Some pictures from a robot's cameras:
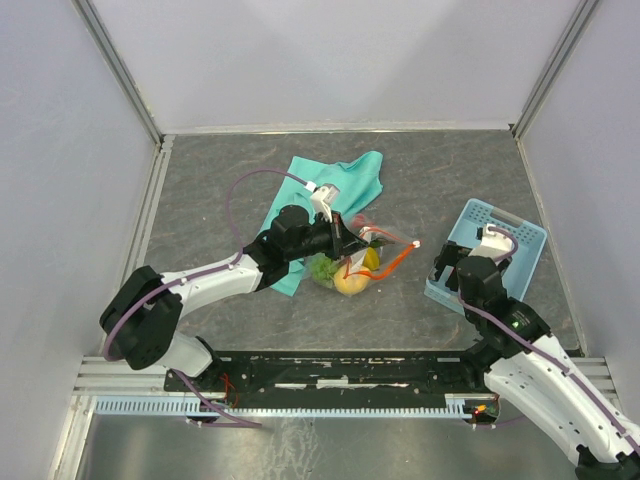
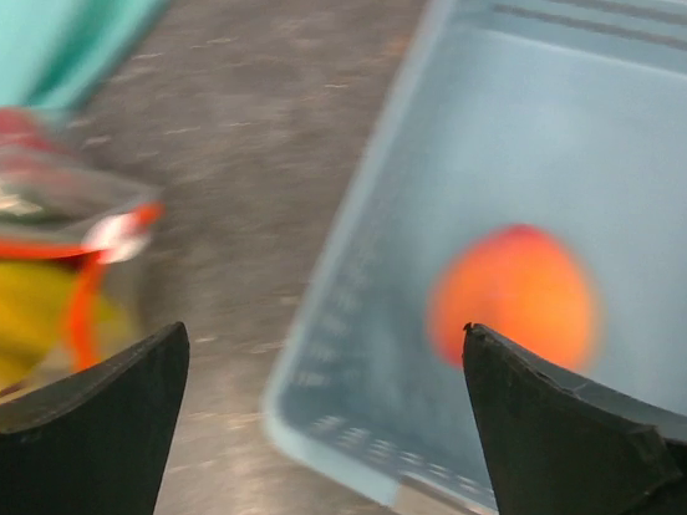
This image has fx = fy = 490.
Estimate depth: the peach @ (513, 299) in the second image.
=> 236 millimeters.
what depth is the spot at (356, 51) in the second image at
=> 344 millimeters.
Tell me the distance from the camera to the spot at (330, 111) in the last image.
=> 335 millimeters.
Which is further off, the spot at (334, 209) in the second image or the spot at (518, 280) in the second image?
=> The spot at (334, 209) in the second image.
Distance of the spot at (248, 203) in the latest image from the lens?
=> 327 millimeters.
